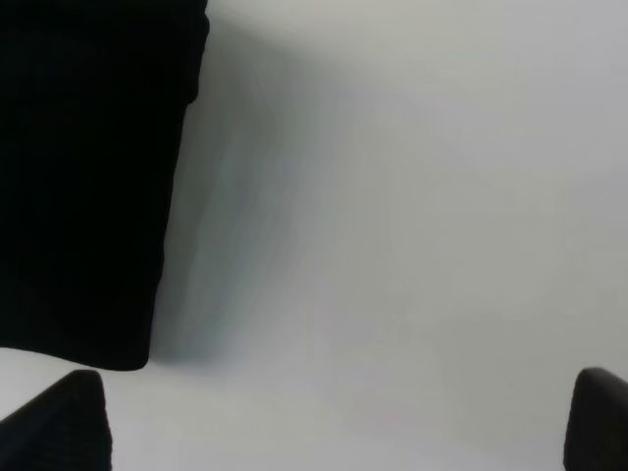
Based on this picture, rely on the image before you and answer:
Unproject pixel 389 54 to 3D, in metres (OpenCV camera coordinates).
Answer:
(0.032, -0.077, 0.247)

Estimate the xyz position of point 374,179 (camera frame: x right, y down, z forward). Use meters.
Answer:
(0.026, -0.025, 0.247)

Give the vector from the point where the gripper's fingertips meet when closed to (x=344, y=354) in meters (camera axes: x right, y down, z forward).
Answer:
(0.009, 0.017, 0.126)

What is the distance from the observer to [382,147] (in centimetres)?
24.7

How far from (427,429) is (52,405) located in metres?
0.180

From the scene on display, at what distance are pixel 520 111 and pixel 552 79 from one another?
0.019 meters

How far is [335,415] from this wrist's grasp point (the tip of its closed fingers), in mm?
133

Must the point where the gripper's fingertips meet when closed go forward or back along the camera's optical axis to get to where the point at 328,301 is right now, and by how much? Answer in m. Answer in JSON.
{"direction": "forward", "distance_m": 0.126}

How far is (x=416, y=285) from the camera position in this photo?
247 millimetres

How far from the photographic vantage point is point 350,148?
9.71 inches

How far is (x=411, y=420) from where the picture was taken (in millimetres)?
247

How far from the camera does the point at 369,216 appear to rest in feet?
0.809

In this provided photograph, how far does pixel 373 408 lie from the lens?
0.246 metres

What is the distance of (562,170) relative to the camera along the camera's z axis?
24.8cm

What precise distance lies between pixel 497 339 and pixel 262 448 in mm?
108

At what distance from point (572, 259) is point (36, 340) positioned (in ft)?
0.717

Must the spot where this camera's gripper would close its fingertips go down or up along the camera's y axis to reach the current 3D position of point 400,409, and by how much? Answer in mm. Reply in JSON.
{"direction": "down", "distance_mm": 40}

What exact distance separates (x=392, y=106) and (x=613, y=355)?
138 mm

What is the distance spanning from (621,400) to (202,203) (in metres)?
0.180

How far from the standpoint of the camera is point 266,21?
24.6 cm

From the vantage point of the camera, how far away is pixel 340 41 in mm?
247

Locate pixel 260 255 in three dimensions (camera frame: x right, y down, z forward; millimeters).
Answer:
(-21, 7, 246)
